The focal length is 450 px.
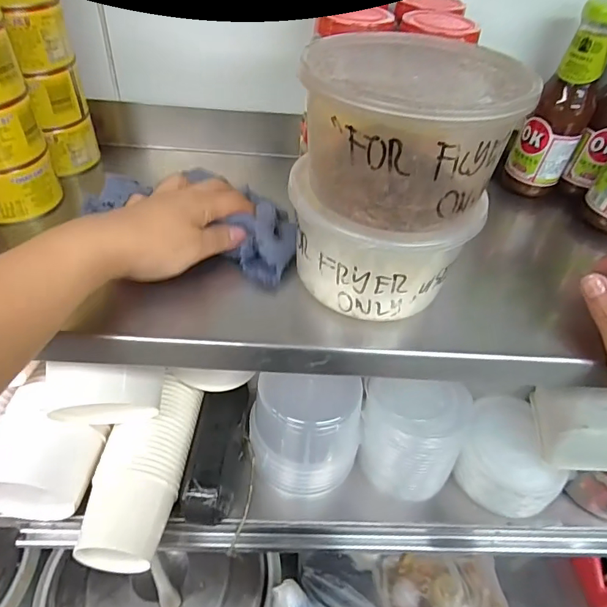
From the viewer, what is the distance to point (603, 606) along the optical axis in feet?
3.722

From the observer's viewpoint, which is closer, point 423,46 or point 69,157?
point 423,46

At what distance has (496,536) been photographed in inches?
23.30

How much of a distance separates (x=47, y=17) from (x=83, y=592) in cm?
90.7

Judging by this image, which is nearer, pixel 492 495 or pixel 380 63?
pixel 380 63

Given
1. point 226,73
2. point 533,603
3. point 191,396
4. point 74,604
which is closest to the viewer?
point 226,73

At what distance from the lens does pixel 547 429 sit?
57.3 centimetres

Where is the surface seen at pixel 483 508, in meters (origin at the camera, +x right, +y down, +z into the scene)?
(0.233, 0.266, 0.590)

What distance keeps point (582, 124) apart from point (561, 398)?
0.325 metres

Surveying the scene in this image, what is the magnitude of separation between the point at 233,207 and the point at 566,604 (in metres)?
1.401

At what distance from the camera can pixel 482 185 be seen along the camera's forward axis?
0.962 ft

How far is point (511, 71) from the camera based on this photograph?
11.78 inches

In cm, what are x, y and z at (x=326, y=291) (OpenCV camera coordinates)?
(1.8, -0.9, 35.4)

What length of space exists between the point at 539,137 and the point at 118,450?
586mm

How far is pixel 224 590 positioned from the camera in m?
0.839

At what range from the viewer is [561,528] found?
1.942 ft

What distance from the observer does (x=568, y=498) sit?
2.025 feet

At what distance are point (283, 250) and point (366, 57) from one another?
6.25 inches

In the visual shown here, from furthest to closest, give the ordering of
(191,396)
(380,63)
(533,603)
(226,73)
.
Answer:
(533,603) → (191,396) → (226,73) → (380,63)

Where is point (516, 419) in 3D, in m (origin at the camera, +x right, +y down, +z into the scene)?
(0.292, 0.159, 0.622)

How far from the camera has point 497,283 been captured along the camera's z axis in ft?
2.009

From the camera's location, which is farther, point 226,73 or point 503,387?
point 503,387

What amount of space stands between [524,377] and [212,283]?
1.476 ft
